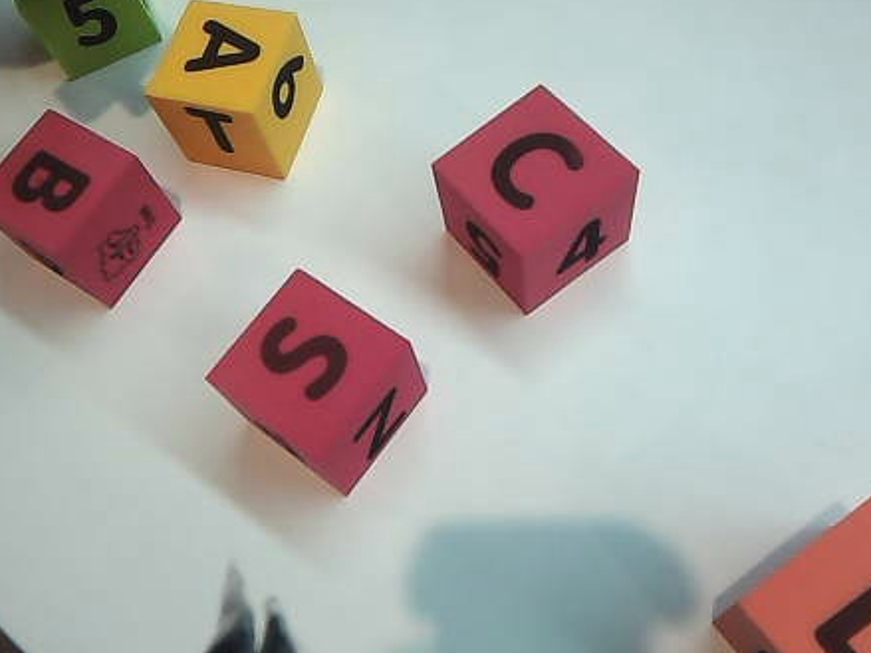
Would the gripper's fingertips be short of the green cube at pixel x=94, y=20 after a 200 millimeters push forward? Yes
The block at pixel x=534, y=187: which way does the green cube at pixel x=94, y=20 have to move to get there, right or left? Right
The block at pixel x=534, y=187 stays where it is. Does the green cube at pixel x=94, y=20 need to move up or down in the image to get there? Down
